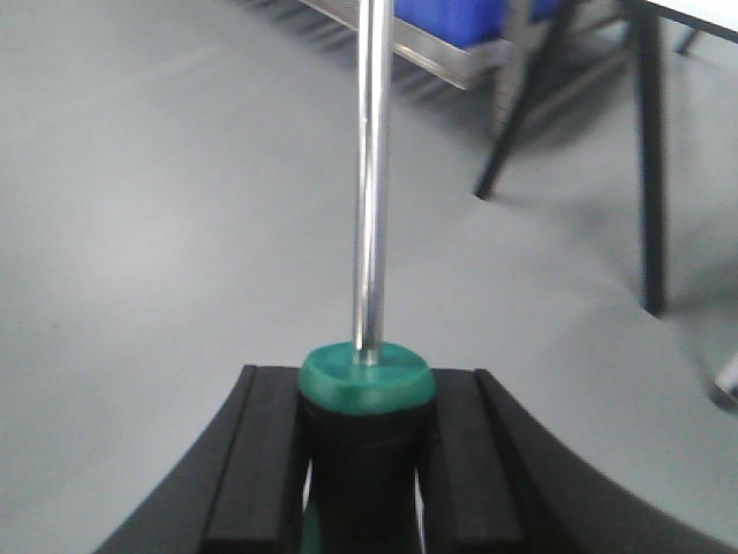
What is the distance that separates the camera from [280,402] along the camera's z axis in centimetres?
10.4

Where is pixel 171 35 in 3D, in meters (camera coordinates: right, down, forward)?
(-0.813, -0.915, 2.383)

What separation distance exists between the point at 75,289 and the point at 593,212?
140.3 centimetres

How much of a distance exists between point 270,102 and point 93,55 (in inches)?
33.14

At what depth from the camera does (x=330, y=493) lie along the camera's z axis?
0.105 m

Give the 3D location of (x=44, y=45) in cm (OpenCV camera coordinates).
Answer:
(-133.9, -87.5, 239.1)

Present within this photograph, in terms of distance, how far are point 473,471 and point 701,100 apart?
6.935ft

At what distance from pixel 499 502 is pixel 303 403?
4.0 centimetres

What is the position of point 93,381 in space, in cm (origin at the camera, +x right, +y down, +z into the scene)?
(-64.0, 29.0, 134.7)

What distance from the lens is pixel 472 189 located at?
1.666m

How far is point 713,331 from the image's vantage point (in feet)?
4.287

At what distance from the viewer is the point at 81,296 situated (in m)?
1.515

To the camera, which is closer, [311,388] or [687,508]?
[311,388]

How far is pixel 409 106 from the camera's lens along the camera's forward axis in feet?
6.381

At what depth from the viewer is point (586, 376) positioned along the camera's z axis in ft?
4.134

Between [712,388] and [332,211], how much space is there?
101.9 cm

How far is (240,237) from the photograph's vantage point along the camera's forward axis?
161.6 centimetres

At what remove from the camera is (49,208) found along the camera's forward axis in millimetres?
1741

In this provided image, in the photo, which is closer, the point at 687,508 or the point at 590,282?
the point at 687,508

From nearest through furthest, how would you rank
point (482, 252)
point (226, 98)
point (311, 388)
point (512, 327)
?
point (311, 388) → point (512, 327) → point (482, 252) → point (226, 98)

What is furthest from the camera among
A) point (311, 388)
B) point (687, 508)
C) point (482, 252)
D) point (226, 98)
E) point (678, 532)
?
point (226, 98)

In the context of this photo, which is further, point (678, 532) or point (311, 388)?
point (311, 388)

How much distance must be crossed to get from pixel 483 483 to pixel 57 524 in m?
1.328
